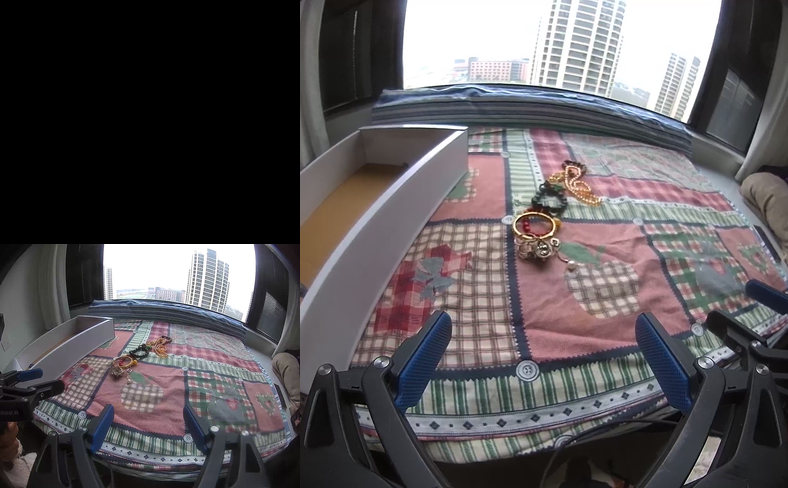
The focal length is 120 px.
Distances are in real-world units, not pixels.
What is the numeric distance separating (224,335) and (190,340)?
31.3 centimetres

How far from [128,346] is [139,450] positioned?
39.5 cm

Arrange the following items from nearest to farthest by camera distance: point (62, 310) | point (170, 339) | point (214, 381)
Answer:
point (214, 381)
point (170, 339)
point (62, 310)

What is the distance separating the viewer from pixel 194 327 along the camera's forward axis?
64.5cm

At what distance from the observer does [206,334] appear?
0.600 m

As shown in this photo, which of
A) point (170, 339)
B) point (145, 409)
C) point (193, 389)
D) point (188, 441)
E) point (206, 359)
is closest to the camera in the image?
point (188, 441)

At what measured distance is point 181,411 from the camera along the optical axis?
0.265 m

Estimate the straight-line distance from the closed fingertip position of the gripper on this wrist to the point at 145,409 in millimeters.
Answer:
145

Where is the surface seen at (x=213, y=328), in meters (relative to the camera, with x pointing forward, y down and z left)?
(0.637, -0.301, -0.437)

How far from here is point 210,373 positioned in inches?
14.31

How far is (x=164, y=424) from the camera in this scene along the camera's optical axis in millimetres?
240

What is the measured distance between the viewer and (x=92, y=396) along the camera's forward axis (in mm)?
283

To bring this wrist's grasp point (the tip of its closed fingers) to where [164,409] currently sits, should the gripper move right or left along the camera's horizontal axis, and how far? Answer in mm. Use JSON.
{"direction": "right", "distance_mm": 39}

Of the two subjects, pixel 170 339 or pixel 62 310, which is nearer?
pixel 170 339

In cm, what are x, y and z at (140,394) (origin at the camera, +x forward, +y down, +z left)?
(29.8, 5.4, 2.1)

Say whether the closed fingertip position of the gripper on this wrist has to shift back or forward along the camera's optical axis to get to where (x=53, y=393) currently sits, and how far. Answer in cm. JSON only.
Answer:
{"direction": "back", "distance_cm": 3.2}

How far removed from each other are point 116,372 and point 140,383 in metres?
0.081

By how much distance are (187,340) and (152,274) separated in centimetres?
62.1

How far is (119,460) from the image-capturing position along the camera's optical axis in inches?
6.73

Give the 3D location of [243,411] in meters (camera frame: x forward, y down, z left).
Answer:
(0.246, 0.115, -0.292)

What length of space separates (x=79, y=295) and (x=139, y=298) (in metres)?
0.594

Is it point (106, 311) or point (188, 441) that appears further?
point (106, 311)

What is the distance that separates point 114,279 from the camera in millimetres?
676

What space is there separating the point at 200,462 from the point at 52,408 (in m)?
0.381

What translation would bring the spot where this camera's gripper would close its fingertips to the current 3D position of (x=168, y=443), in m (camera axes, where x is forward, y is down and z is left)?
(0.075, 0.108, -0.040)

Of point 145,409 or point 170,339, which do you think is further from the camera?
point 170,339

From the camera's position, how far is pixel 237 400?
27.9cm
